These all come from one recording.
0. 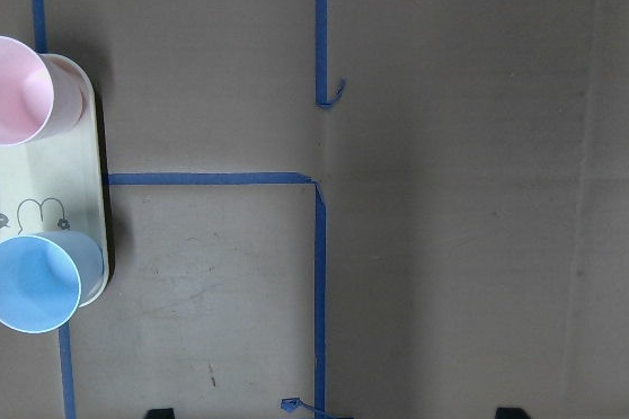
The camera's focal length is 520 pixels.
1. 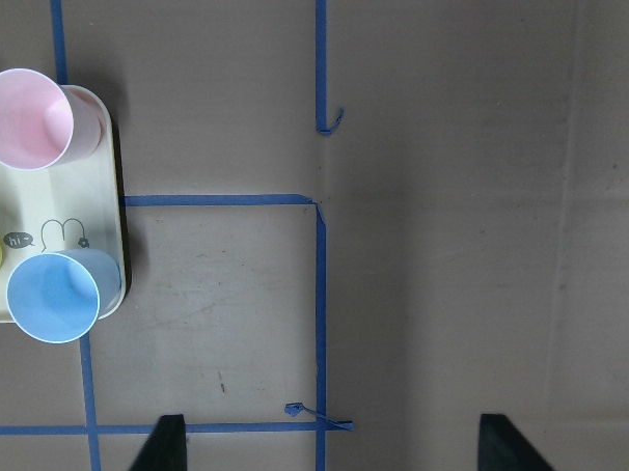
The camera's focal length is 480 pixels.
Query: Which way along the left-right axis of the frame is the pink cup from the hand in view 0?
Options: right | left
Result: left
